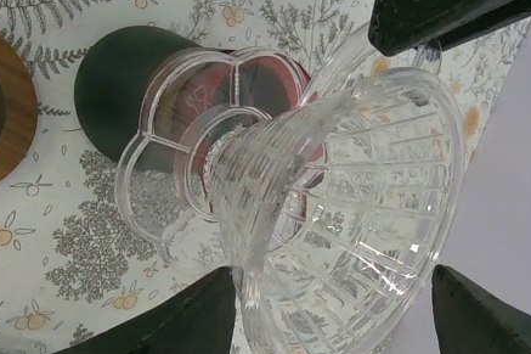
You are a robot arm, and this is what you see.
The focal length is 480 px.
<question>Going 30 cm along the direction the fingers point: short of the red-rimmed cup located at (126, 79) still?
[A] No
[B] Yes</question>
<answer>A</answer>
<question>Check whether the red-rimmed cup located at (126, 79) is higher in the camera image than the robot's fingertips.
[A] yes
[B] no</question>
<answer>A</answer>
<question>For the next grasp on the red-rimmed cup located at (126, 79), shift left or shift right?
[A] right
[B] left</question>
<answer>B</answer>
